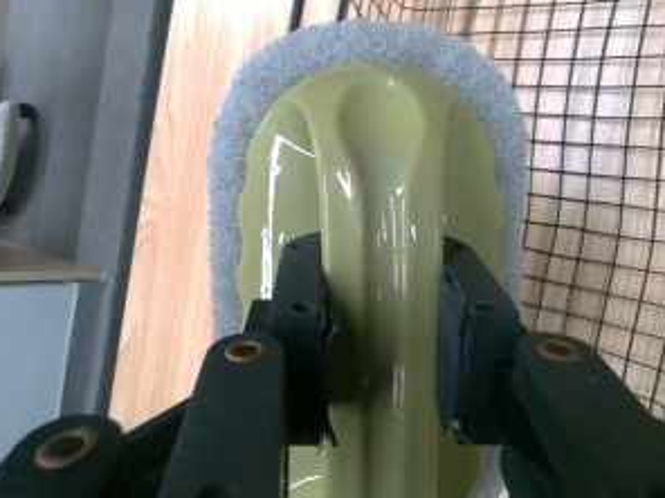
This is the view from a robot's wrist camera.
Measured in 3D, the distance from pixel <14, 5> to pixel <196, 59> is 1824mm.
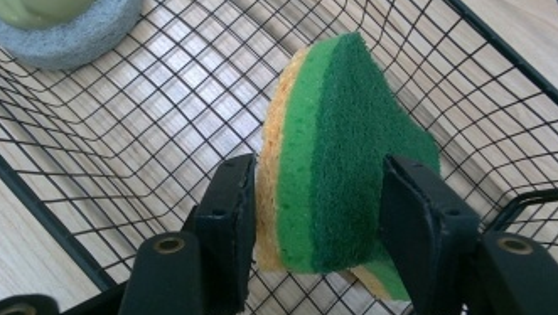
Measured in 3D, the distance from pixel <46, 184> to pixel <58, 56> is 65mm.
